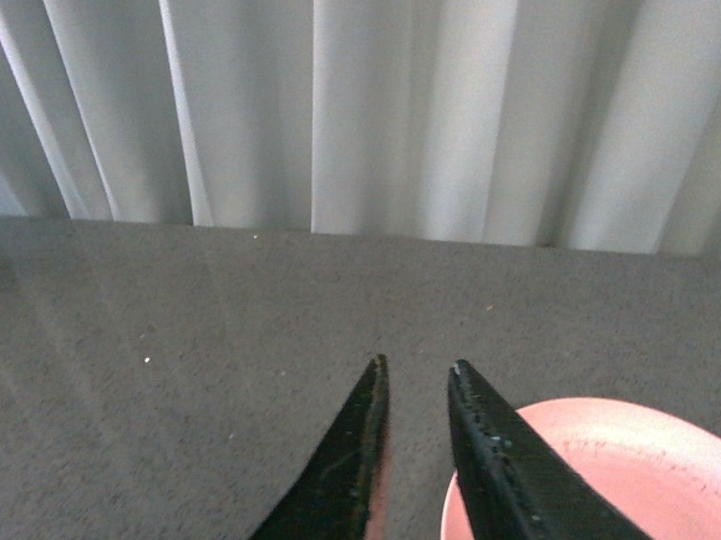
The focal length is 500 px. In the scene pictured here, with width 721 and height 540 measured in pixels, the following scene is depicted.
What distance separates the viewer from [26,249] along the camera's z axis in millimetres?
594

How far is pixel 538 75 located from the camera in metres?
0.47

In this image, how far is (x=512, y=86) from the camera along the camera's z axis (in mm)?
471

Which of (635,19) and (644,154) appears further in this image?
(644,154)

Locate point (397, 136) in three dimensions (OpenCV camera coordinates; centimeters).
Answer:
(4.1, -14.7, 54.5)

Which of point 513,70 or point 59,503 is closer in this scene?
point 59,503

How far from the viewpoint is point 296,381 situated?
1.344ft

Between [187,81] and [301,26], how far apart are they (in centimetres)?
12.7

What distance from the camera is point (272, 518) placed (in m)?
0.06

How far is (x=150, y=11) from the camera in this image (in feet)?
1.65

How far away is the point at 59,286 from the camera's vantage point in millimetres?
530

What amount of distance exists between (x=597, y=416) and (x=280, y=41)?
1.456 feet

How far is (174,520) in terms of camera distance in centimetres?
31.2

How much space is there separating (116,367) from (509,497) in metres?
0.43

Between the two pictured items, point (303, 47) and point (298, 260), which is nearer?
point (303, 47)

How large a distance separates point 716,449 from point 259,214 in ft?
1.65

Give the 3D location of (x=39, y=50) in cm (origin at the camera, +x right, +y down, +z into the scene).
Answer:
(-32.8, -22.5, 50.9)

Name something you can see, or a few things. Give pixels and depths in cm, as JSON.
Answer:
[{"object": "plate", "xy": [618, 480], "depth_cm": 32.3}]
